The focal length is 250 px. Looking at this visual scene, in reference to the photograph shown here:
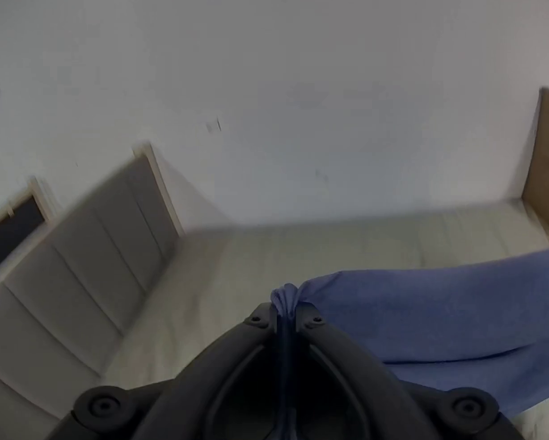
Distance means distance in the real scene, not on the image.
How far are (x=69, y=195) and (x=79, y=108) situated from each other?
1.601 ft

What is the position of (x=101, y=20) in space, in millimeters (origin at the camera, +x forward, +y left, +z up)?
(558, 621, 668)

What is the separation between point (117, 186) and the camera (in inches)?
25.88

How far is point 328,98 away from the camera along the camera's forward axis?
0.677 meters

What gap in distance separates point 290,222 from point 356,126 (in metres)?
0.410

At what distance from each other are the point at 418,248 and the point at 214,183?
715 millimetres

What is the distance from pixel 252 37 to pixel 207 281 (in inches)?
28.67

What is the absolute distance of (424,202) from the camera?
32.76 inches

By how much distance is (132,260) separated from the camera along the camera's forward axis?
2.259 ft

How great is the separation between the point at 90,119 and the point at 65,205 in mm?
588

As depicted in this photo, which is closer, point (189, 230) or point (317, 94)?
point (317, 94)

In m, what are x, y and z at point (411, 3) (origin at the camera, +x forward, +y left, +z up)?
(0.469, -0.385, 0.606)

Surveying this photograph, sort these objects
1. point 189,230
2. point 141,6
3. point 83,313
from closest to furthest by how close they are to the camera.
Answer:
point 83,313 < point 141,6 < point 189,230

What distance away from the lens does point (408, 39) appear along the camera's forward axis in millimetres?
535

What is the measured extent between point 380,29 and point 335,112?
0.289m

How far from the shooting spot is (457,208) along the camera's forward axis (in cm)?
80.0

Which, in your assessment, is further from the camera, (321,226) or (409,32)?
(321,226)

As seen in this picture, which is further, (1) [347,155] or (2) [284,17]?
(1) [347,155]

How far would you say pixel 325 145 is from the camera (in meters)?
0.763

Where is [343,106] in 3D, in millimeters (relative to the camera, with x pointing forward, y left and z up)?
(686, -205, 335)

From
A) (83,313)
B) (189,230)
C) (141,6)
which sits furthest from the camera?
(189,230)

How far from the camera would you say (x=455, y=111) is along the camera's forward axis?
632 millimetres

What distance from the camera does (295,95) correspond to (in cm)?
68.3
